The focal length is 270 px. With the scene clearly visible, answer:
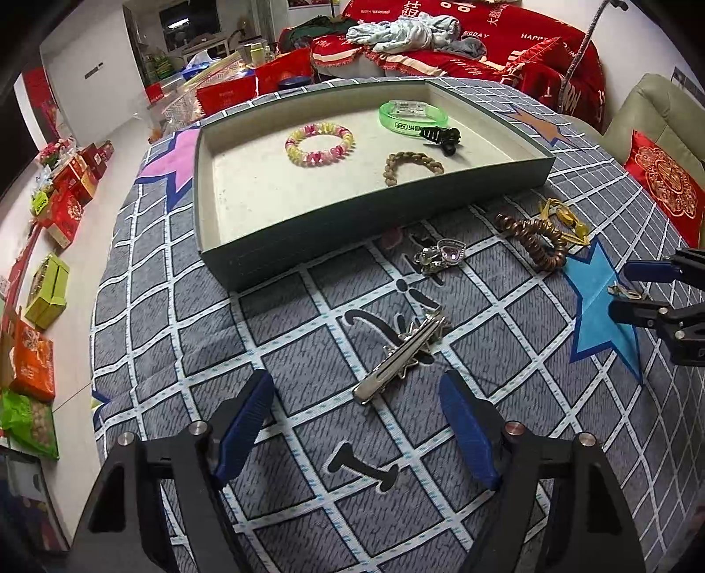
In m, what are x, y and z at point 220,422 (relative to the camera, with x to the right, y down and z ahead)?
(-0.043, 0.039, 0.073)

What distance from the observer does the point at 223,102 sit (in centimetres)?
49.4

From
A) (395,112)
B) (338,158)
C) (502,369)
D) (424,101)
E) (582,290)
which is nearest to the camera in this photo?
(502,369)

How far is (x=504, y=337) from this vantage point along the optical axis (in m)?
0.13

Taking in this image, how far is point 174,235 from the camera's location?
0.18 m

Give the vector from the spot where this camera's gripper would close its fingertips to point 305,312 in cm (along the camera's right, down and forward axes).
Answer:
(-2.6, -2.9, 0.9)

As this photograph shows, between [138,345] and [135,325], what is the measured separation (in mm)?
17

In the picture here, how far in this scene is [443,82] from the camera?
36.5cm

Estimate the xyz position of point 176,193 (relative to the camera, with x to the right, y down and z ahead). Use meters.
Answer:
(-0.171, -0.103, 0.203)

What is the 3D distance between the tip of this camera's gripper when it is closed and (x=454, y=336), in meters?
0.05

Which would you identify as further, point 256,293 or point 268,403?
point 256,293

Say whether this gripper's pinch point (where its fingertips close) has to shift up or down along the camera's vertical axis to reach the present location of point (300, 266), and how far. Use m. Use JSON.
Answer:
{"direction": "up", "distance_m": 0.055}

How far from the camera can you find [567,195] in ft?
0.65

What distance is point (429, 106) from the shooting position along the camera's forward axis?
0.25 metres

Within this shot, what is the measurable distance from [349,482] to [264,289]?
0.357ft

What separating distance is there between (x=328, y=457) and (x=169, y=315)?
124 mm

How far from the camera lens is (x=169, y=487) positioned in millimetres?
92

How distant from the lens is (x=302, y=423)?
0.370 feet

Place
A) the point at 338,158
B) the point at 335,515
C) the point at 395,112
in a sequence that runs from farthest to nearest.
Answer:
the point at 395,112 > the point at 338,158 > the point at 335,515

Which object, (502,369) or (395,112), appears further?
(395,112)

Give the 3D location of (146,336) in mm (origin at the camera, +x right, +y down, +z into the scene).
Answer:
(-132, 22, 134)

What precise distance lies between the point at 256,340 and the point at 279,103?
25.8cm

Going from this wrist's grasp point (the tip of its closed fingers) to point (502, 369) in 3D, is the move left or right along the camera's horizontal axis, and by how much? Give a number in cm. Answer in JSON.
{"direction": "right", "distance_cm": 7.6}

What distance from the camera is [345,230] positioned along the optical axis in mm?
148

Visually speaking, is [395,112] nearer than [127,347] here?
No

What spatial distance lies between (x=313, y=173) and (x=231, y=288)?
0.376 feet

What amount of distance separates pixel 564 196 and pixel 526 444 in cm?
25.3
